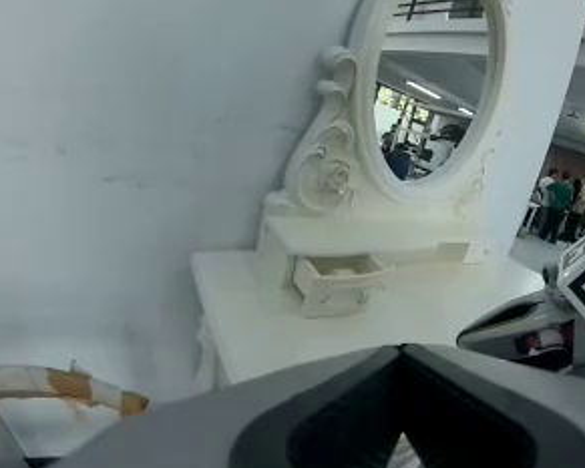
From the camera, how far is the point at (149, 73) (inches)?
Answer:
around 18.3 in
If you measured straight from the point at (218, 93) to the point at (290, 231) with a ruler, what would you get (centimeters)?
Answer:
around 27.8 cm
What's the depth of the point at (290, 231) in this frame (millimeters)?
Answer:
around 561 mm
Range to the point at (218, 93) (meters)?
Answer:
around 0.518 m
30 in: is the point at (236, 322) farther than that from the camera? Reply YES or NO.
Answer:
NO
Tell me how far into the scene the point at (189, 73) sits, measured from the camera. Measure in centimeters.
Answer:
around 48.7 cm
